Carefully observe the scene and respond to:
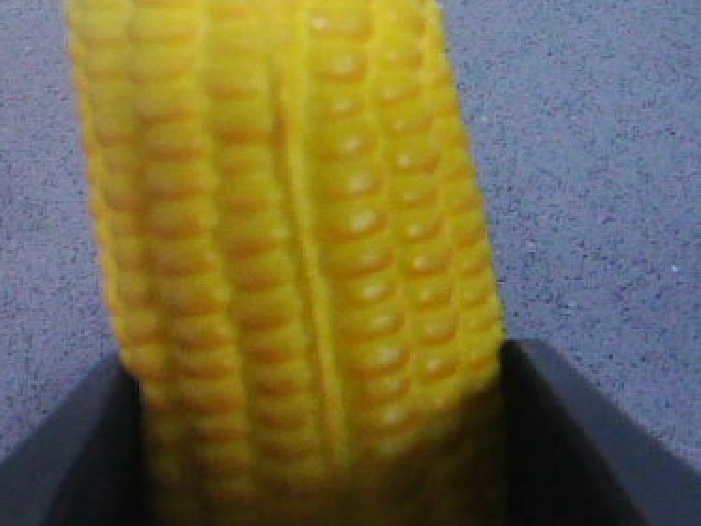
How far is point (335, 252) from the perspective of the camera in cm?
9.2

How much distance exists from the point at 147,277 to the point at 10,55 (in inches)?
20.08

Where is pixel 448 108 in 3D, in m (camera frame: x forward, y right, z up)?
(0.100, 0.010, 0.017)

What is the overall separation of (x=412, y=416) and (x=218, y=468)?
0.020 metres

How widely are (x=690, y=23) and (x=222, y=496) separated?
0.480 meters

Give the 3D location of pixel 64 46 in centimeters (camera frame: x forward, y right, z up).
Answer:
(55.2, -17.3, 13.1)

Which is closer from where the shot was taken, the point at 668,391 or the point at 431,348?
the point at 431,348

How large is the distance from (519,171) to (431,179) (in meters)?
0.385

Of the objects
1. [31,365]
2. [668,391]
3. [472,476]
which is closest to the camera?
[472,476]

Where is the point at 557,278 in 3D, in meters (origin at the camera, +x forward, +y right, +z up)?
(0.446, 0.097, -0.007)

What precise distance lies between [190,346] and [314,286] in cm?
1.4

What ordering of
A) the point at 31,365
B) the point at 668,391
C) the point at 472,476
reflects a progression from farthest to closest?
the point at 31,365, the point at 668,391, the point at 472,476

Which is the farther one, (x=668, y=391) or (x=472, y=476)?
(x=668, y=391)

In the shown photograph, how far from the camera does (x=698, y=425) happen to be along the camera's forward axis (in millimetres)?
412

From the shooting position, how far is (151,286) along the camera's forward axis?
0.094 meters

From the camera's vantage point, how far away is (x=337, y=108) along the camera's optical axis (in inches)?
3.54

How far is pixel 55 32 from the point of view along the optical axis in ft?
1.838

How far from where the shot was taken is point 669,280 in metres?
0.440

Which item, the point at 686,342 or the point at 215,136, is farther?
the point at 686,342

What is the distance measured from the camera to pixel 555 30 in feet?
1.669

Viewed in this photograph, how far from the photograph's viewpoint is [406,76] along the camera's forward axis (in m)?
0.094

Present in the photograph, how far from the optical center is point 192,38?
87mm
